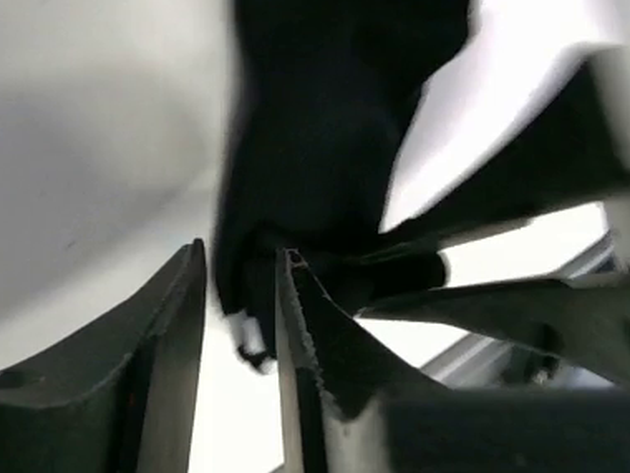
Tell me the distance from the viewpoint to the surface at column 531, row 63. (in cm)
around 29.1cm
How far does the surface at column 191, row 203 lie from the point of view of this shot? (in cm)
around 18.0cm
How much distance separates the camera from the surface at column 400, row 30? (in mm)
around 200mm
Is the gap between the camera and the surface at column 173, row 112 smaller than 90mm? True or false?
false
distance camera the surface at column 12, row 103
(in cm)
around 13.0cm
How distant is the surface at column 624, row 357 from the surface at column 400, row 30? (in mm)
around 119mm
